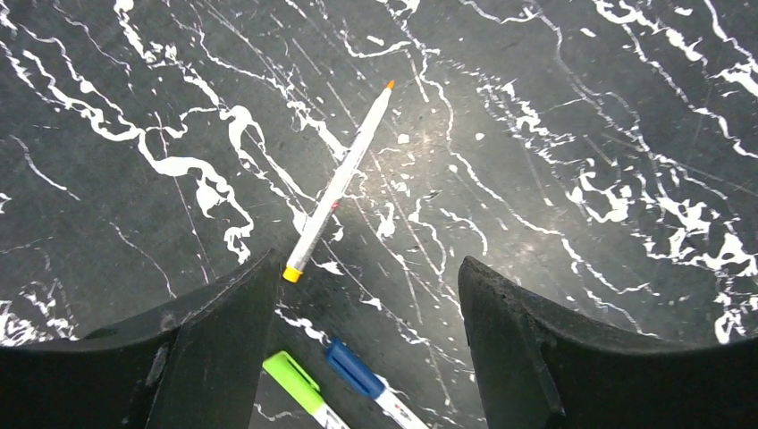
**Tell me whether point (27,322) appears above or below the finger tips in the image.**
below

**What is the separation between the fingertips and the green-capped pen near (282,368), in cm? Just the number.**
11.0

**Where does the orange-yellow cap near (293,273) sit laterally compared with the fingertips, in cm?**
left by 4.4

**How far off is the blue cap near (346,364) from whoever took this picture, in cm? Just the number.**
22.3

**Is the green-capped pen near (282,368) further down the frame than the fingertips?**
yes

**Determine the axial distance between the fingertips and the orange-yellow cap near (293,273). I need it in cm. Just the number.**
3.8

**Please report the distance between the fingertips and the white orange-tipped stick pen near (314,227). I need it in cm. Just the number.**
8.6

